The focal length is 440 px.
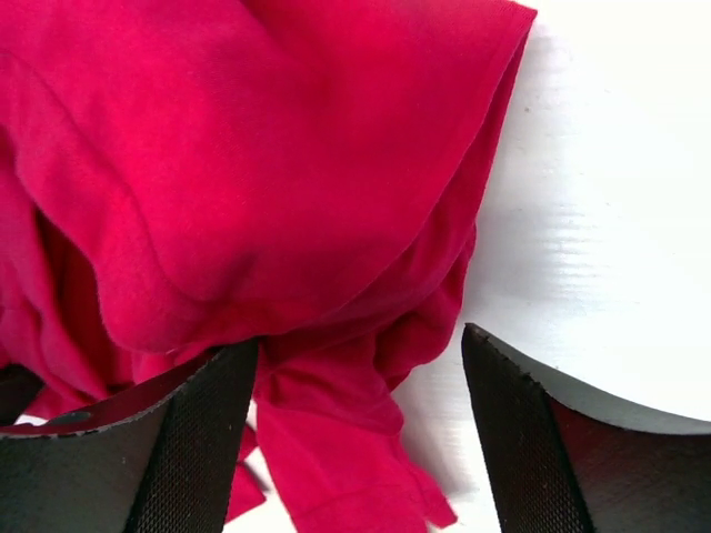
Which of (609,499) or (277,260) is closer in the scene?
(609,499)

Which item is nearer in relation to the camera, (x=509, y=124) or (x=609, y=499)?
(x=609, y=499)

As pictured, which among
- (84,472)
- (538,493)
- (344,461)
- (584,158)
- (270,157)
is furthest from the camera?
(344,461)

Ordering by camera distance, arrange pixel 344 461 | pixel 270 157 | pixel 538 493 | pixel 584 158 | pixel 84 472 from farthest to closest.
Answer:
pixel 344 461
pixel 584 158
pixel 270 157
pixel 538 493
pixel 84 472

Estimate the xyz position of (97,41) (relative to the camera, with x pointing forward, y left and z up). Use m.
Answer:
(0.109, 0.068, 0.059)

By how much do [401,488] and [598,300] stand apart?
0.395ft

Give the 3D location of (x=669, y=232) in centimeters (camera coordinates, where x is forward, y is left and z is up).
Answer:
(14.1, -10.0, 1.3)

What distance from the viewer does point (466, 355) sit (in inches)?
6.02

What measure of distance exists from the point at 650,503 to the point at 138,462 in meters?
0.076

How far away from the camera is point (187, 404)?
91 mm

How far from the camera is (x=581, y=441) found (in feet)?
0.233

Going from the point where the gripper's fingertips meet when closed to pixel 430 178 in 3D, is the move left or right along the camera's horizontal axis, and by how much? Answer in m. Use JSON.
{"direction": "right", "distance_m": 0.020}

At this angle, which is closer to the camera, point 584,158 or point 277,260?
point 277,260

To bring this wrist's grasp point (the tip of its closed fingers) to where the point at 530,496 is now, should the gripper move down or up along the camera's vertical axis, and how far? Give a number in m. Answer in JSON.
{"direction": "down", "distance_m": 0.030}

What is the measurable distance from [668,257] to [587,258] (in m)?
0.025

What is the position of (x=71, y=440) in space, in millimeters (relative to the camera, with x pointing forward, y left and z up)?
(56, 38, -22)

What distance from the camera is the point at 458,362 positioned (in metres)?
0.180

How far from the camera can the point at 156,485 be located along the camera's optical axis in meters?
0.077

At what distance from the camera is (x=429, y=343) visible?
0.164 metres

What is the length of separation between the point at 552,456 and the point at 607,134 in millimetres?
103

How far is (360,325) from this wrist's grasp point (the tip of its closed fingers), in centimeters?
0.2

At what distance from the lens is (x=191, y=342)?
12.2 cm

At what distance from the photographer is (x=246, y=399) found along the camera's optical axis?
0.134m

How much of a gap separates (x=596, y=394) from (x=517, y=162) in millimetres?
83

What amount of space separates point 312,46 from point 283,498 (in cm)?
20.5

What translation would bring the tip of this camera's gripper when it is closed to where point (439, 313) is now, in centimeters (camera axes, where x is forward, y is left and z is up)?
(0.6, -2.8, 0.4)

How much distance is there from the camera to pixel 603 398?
89 millimetres
